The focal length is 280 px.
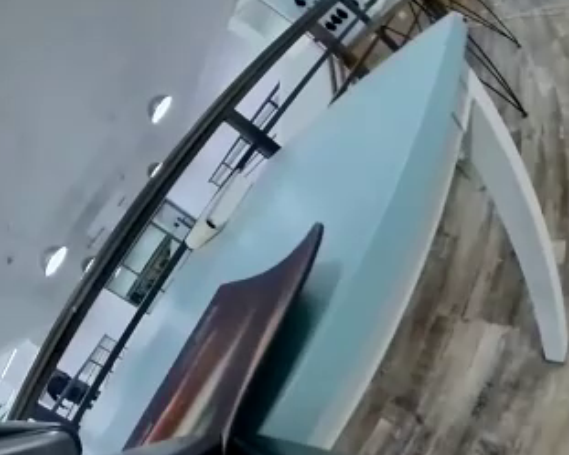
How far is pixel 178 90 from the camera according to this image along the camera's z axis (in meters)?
5.48

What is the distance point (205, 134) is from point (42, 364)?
104.4 cm

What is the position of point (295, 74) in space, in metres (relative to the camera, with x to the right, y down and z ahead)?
(0.169, -1.799, 3.234)

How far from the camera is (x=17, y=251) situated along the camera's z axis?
11.442 ft

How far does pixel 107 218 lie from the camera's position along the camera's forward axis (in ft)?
20.25

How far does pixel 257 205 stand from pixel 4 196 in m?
4.58

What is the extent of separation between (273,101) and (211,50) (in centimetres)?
142.0

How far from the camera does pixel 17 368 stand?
11.225 ft

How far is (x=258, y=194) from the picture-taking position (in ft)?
1.59

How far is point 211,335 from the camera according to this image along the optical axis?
20.5 cm

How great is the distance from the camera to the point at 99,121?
4.49 metres

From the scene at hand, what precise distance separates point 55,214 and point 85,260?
219.3 cm

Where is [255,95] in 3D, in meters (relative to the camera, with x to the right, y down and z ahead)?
(-0.498, -2.585, 5.402)

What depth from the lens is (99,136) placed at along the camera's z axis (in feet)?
15.55

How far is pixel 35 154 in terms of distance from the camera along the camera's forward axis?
10.503 feet

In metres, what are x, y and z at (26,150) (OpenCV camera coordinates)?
(-3.512, -1.346, 2.969)

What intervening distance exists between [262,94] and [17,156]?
4.25 meters
